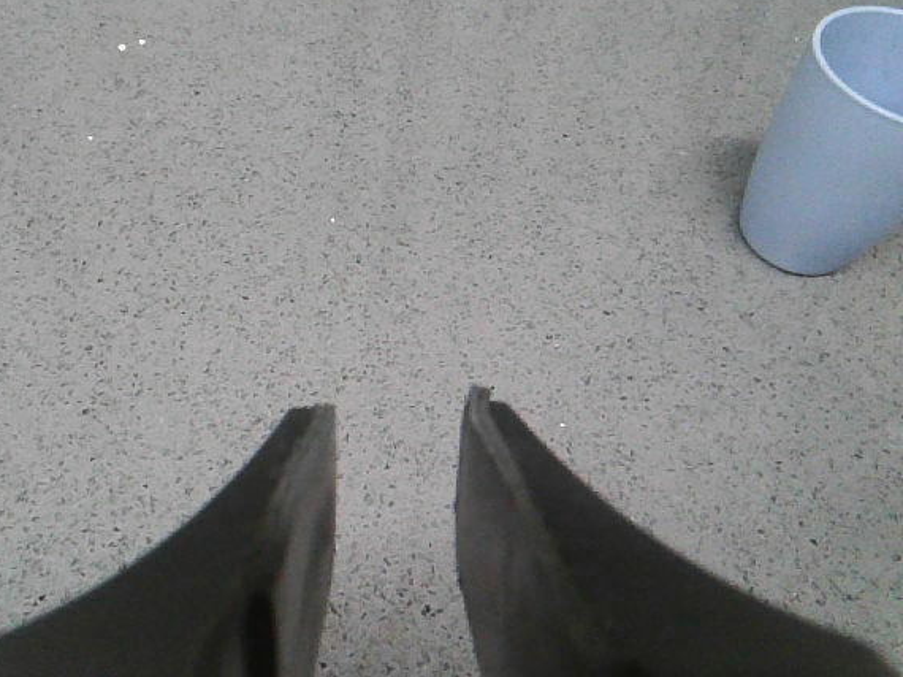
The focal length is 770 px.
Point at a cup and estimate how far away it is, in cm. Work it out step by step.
Location: (824, 194)
Edge pixels: (821, 21), (821, 273)
Size in pixels = 273 - 21 = 252 px
Physical size ~ 11.6 cm
Distance = focal length * physical size / size in pixels = 770 * 11.6 / 252 = 35.4 cm
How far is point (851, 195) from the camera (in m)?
0.319
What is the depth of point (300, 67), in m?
0.449
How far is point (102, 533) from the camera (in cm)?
28.3
